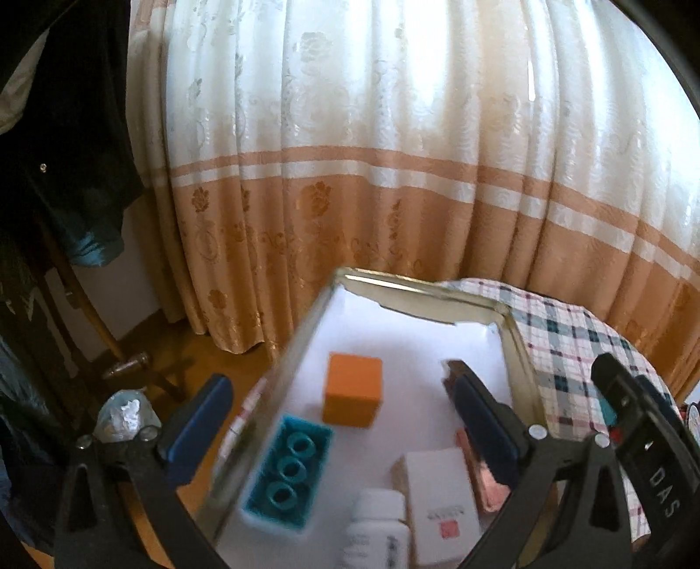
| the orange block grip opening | 3.7 cm |
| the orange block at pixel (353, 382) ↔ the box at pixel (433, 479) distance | 8.3 cm |
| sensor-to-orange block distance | 17.1 cm |
